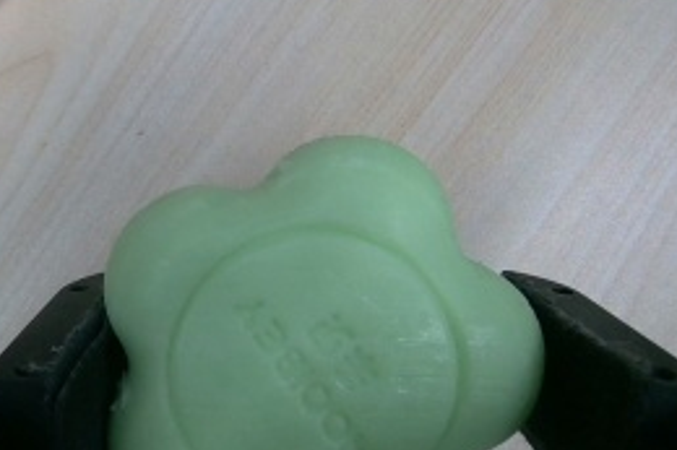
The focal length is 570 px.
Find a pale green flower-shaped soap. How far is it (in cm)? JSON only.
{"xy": [334, 347], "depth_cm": 7.2}
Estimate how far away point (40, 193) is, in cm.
14.5
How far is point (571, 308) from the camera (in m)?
0.084
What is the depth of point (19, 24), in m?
0.148
